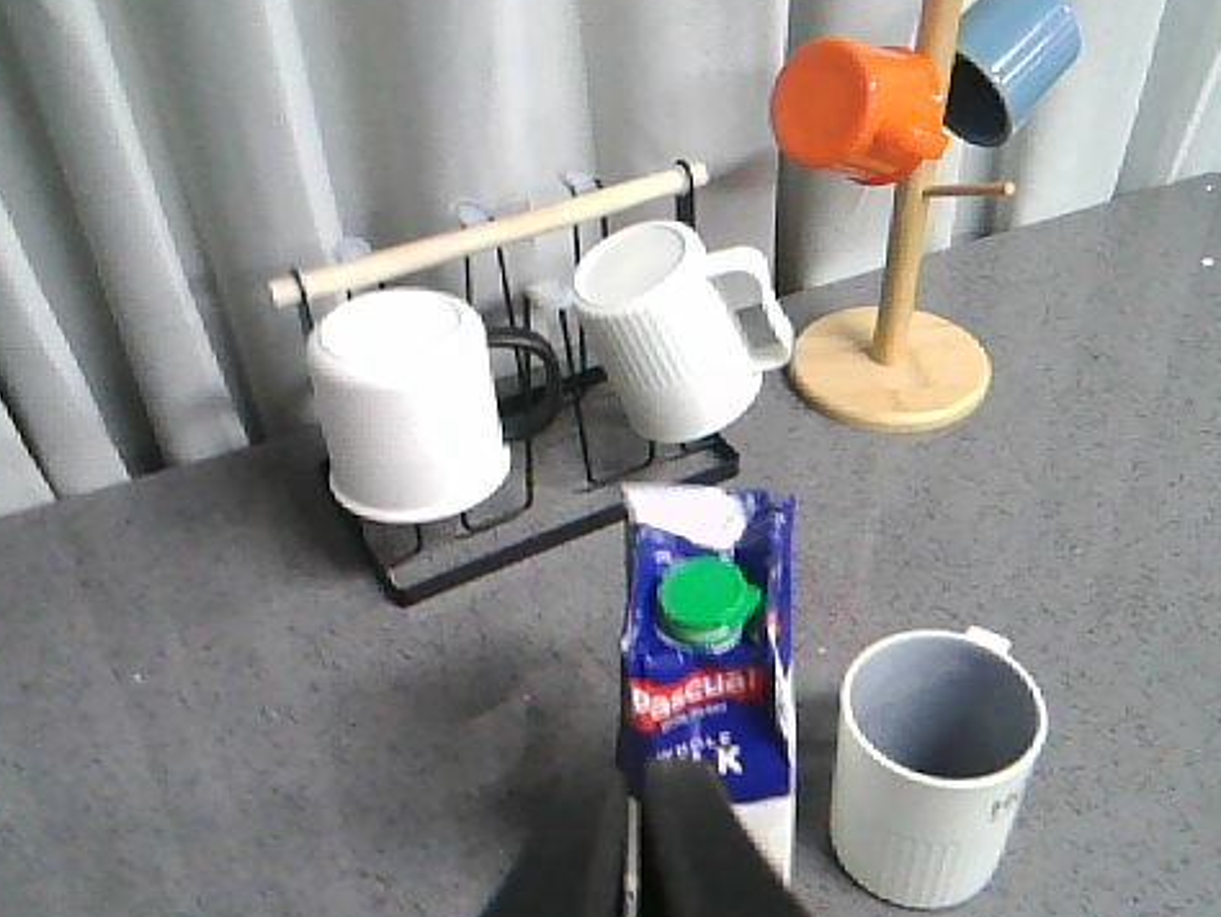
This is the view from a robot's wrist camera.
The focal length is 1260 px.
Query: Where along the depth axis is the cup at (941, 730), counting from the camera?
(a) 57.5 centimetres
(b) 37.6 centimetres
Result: a
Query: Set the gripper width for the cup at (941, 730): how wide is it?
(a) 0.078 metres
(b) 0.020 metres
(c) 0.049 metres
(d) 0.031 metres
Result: a
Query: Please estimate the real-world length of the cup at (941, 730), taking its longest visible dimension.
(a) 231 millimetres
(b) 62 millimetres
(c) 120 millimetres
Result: c
